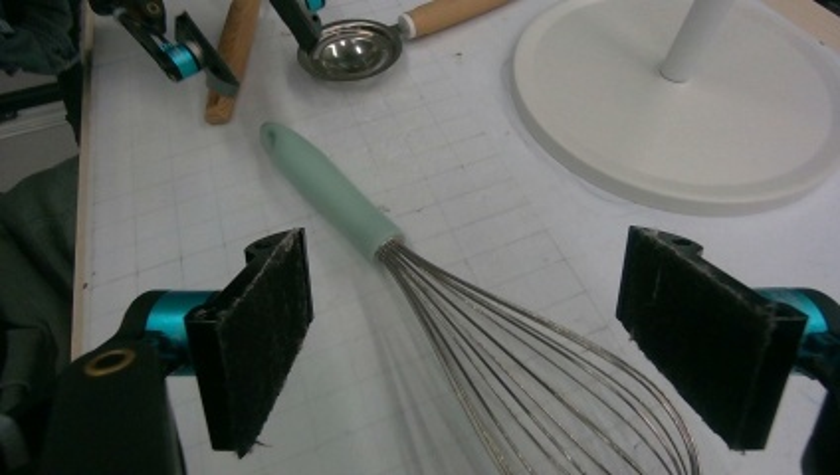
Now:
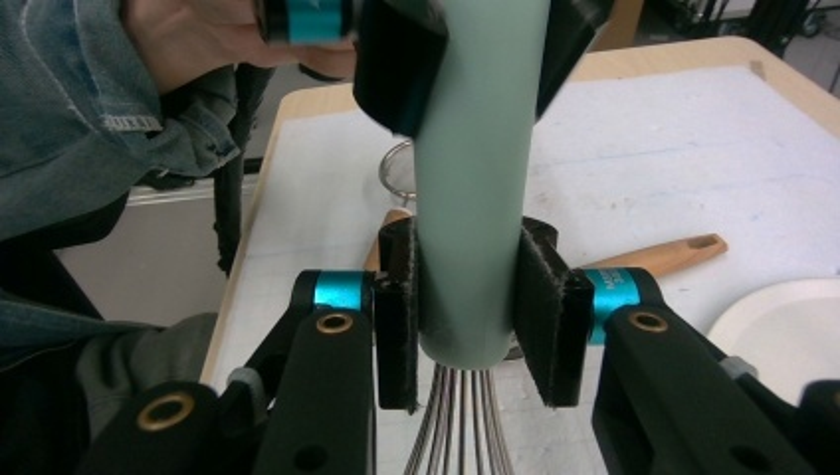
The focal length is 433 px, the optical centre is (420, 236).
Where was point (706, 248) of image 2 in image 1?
out of view
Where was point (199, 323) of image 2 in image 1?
[65, 166]
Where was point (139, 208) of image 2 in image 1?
out of view
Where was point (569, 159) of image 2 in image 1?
out of view
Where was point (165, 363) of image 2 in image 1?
[37, 203]
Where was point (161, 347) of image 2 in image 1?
[27, 191]
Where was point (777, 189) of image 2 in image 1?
out of view
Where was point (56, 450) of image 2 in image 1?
out of view
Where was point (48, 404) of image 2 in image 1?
out of view
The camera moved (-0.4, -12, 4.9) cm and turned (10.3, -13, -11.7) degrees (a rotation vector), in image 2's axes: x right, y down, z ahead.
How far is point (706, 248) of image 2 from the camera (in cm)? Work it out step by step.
In image 1: out of view, so can't triangulate
Estimated depth ≈ 28.4 cm
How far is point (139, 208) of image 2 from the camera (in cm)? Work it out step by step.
In image 1: out of view, so can't triangulate
Estimated depth ≈ 142.0 cm
